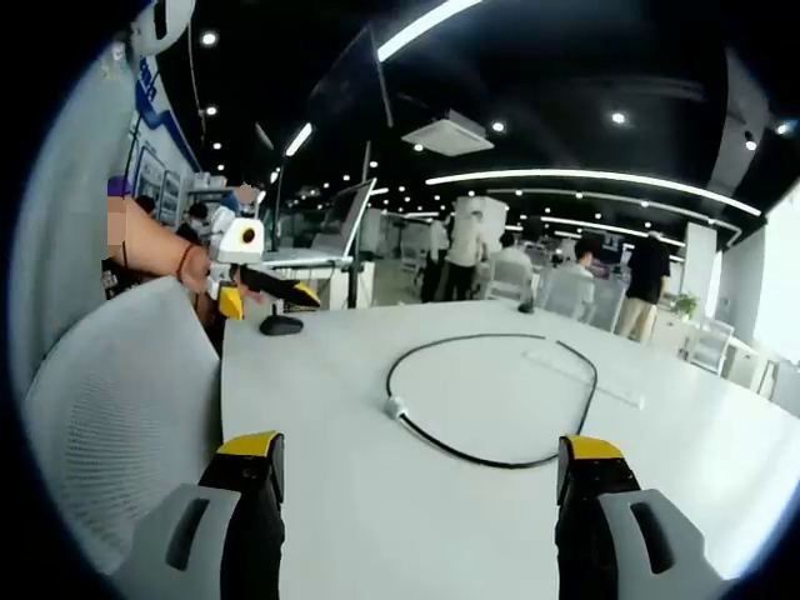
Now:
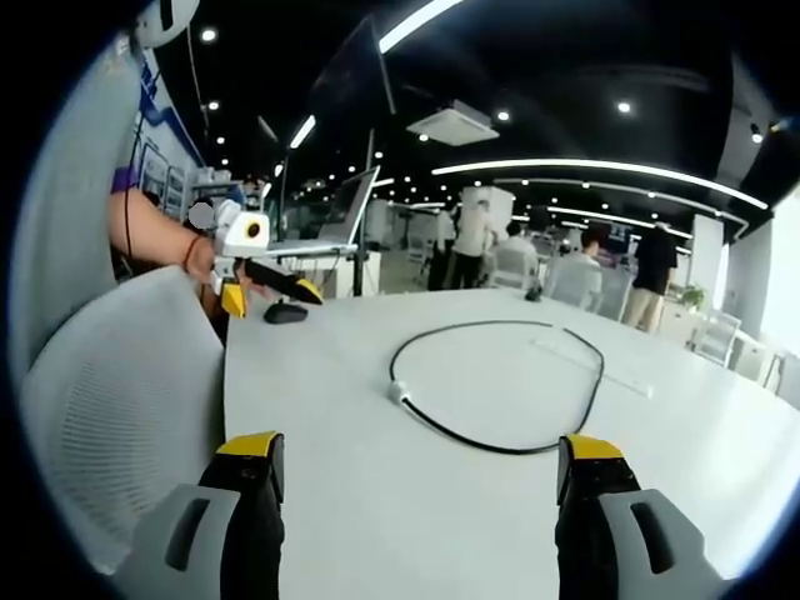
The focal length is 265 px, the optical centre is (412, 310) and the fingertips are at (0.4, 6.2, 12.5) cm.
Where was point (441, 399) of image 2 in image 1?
[437, 413]
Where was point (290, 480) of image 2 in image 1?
[290, 483]
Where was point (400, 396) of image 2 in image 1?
[397, 411]
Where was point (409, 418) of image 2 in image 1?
[406, 432]
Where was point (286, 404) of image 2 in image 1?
[283, 417]
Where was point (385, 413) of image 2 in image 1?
[381, 427]
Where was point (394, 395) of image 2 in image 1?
[391, 410]
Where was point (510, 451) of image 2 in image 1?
[506, 466]
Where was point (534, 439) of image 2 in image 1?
[529, 453]
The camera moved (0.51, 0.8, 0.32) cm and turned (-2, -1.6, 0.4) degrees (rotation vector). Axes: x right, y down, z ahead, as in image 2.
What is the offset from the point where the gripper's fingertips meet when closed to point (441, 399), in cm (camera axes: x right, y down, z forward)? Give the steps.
Same point in image 1: (437, 413)
Lens distortion: small
With the camera's turn undone = (437, 413) rotated by (2, 1.6, -0.4) degrees = (445, 403)
Parallax in x = 445 - 441 = 4 px, too small to triangulate
Depth ≈ 32.3 cm
Right of the camera ≈ 3.8 cm
Down from the camera ≈ 11.3 cm
From the fingertips = (right, down, depth) - fingertips = (3.8, 11.3, 32.3) - (0.4, 6.2, 12.5) = (3.4, 5.1, 19.8) cm
Between the fingers? no
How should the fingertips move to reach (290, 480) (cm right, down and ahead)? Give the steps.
Same point in image 1: (290, 483)
Lens distortion: too large to triangulate
Depth ≈ 17.1 cm
Right of the camera ≈ -10.2 cm
Down from the camera ≈ 14.3 cm
From the fingertips = (right, down, depth) - fingertips = (-10.2, 14.3, 17.1) - (0.4, 6.2, 12.5) = (-10.6, 8.1, 4.6) cm
Between the fingers? no
